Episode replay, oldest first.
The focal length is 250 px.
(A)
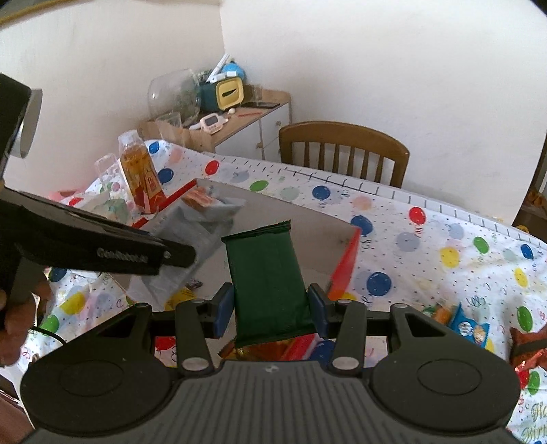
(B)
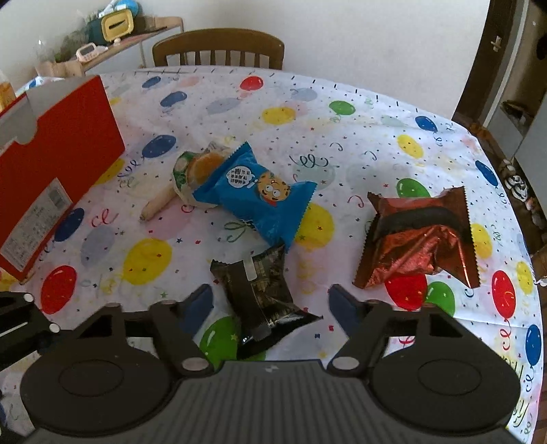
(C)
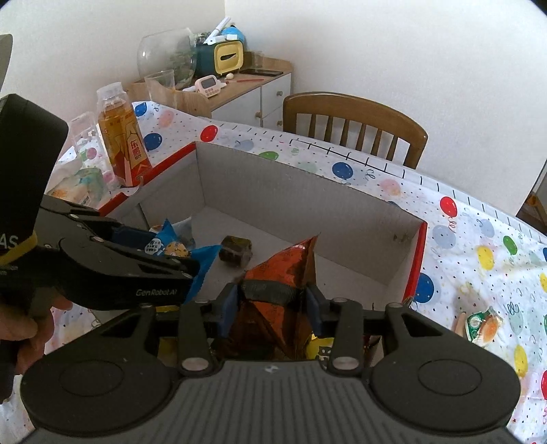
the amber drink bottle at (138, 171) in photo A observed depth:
0.46 meters
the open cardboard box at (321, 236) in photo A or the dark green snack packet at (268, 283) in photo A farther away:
the open cardboard box
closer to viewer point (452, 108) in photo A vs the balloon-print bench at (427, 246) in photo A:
the balloon-print bench at (427, 246) in photo A
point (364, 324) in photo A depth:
0.07 meters
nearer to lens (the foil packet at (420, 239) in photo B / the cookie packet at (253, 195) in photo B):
the foil packet
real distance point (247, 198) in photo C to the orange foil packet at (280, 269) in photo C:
0.19 meters
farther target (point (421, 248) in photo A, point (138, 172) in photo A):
point (138, 172) in photo A
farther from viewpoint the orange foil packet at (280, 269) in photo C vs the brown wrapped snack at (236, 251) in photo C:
the brown wrapped snack
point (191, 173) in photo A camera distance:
0.62 meters
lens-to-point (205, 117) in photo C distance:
0.58 meters
